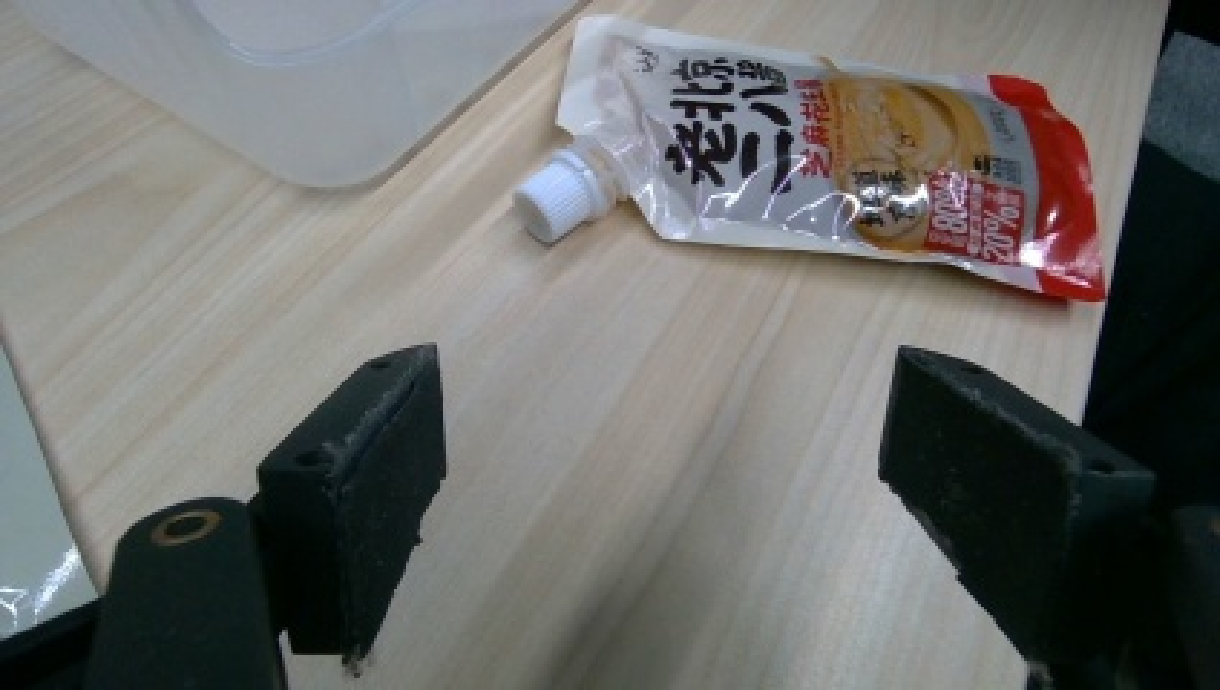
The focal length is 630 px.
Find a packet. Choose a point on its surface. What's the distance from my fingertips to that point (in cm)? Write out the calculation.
Where the fingertips would meet: at (666, 380), depth ≈ 11.2 cm
Packet: at (772, 150), depth ≈ 17.3 cm
Forward = object depth - fingertip depth = 17.3 - 11.2 = 6.1 cm
Right of the fingertips ≈ 3.5 cm
Down from the fingertips ≈ -6.0 cm
Straight-line distance = sqrt(forward^2 + right^2 + down^2) = sqrt(6.1^2 + 3.5^2 + (-6.0)^2) = 9.2 cm
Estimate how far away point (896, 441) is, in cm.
9.3
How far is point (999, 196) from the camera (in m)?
0.18
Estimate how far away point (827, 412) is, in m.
0.16
